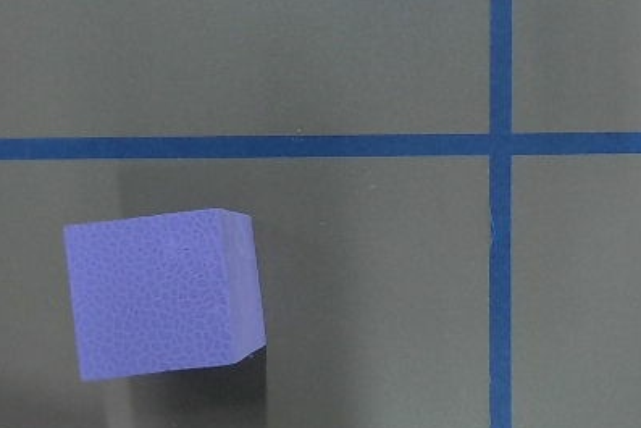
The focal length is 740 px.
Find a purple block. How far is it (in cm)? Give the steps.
Pixel: (163, 285)
Edges: (156, 216), (174, 369)
Span in the image = √((174 - 156)² + (369 - 216)²) = 154 px
Actual span ≈ 5.9 cm
Distance from the camera = focal length · actual span / span in the image = 740 · 5.9 / 154 = 28.4 cm
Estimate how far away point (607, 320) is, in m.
0.342
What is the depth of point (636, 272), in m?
0.342
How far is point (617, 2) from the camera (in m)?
0.339
